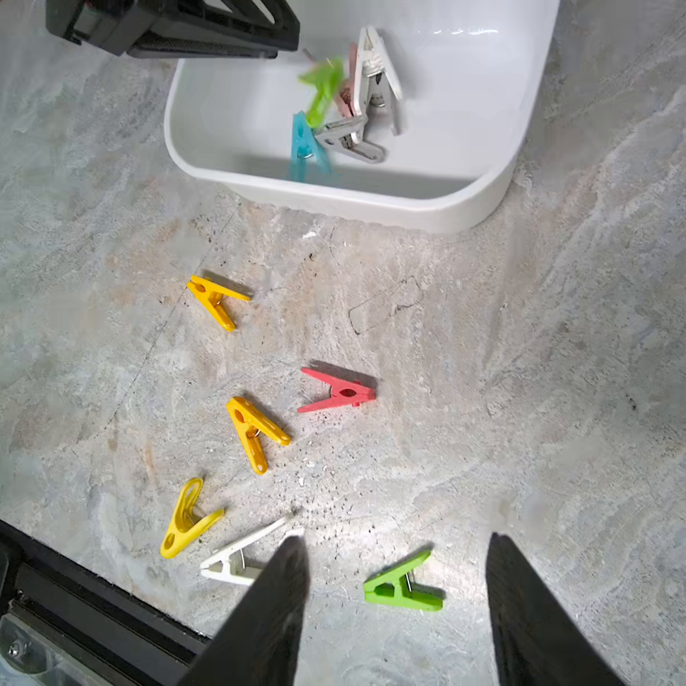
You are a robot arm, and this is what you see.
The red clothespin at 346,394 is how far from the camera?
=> 260 millimetres
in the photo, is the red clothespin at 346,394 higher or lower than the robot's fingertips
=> higher
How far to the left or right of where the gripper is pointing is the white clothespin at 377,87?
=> 11 millimetres to the left
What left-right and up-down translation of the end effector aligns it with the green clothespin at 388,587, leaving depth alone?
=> 1 millimetre to the left and 150 millimetres down
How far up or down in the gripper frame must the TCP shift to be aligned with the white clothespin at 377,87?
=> 116 millimetres up
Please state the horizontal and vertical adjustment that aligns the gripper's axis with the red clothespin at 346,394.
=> 29 millimetres to the left, then 59 millimetres down
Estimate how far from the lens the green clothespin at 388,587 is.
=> 241 millimetres
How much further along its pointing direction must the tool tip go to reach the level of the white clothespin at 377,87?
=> 267 millimetres
